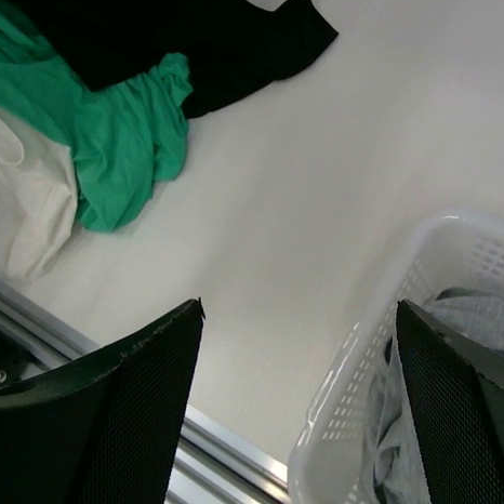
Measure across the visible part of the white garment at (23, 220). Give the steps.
True span: about 19.5 cm
Opposite edges: (16, 117), (27, 279)
Apparent span = sqrt((27 - 16)^2 + (279 - 117)^2) = 162 px
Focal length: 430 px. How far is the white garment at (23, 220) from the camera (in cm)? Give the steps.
Depth = focal length * true span / apparent span = 430 * 19.5 / 162 = 51.8 cm
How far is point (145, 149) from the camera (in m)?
0.50
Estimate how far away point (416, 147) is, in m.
0.47
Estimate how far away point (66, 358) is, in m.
0.50
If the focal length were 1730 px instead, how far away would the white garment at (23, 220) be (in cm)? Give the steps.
Depth = focal length * true span / apparent span = 1730 * 19.5 / 162 = 208.2 cm
